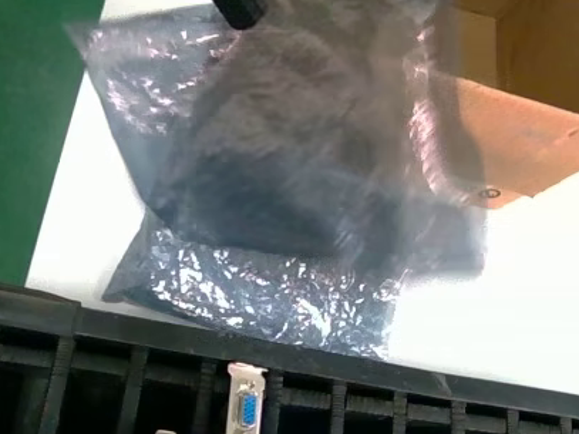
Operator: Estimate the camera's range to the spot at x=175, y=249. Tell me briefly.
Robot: Along the camera's viewing axis, the spot at x=175, y=249 is 426 millimeters out.
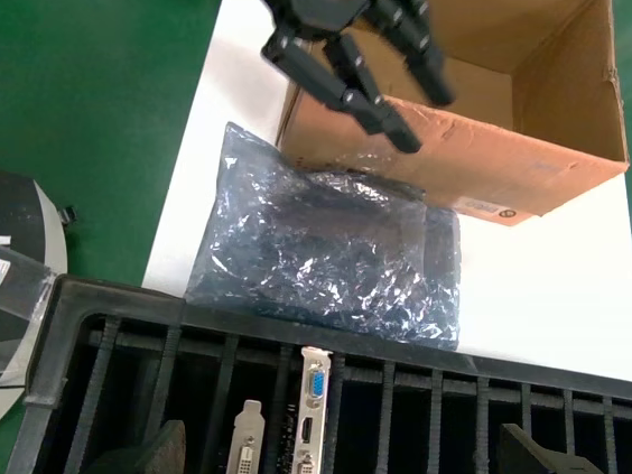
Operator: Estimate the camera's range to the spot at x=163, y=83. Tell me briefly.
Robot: Along the camera's viewing axis, the spot at x=163, y=83 is 1256 millimeters out.
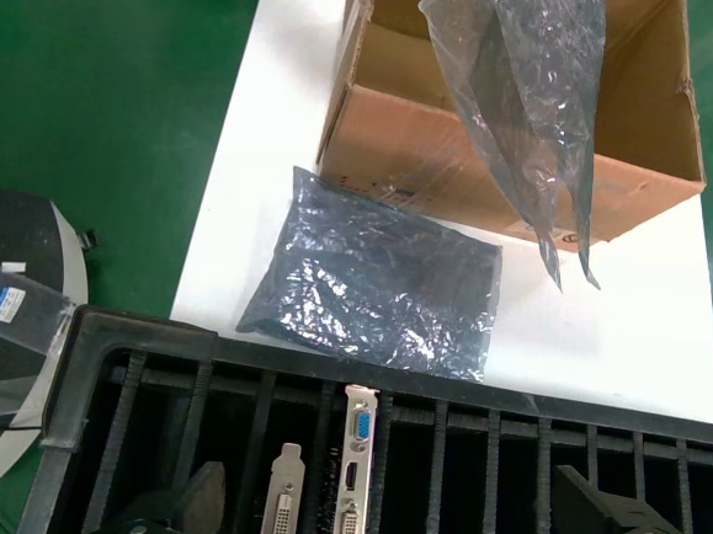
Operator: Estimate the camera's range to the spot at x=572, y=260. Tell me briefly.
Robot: Along the camera's viewing axis, the spot at x=572, y=260 is 542 millimeters out.
